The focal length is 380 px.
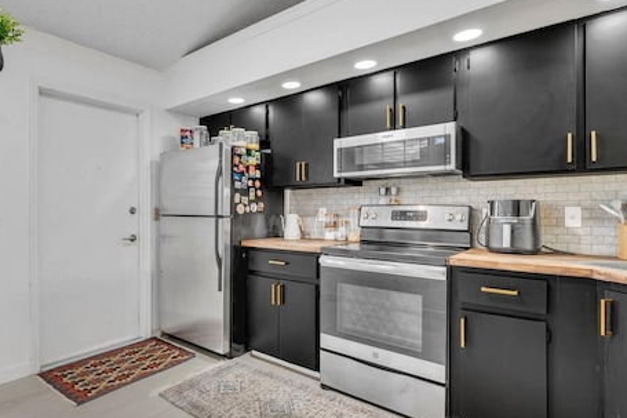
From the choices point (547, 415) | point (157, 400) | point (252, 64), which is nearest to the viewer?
point (547, 415)

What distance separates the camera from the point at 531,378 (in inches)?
77.9

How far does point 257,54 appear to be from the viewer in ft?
9.06

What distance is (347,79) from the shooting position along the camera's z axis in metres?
2.85

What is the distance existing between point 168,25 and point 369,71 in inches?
61.6

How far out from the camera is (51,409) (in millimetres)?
2166

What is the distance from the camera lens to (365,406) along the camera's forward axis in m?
2.40

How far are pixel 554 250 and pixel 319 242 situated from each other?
154cm

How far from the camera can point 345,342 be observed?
98.3 inches

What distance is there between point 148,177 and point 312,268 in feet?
6.03

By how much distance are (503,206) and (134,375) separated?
8.92ft

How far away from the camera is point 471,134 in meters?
2.39

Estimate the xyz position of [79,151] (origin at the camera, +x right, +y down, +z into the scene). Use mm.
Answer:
(-1986, -491, 2986)

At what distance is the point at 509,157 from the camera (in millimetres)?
2288

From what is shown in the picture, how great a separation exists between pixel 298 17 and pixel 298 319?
2.10 metres

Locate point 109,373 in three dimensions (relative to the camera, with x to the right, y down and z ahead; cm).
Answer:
(-154, 123, 268)

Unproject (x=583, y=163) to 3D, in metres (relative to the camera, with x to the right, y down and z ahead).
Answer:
(1.36, -0.23, 2.12)

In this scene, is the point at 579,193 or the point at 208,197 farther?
the point at 208,197

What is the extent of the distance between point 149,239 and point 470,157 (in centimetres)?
275

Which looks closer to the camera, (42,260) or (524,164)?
(524,164)

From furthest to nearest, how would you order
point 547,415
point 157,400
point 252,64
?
point 252,64 → point 157,400 → point 547,415

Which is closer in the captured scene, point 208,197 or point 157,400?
point 157,400

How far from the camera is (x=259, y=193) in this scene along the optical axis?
10.6 ft
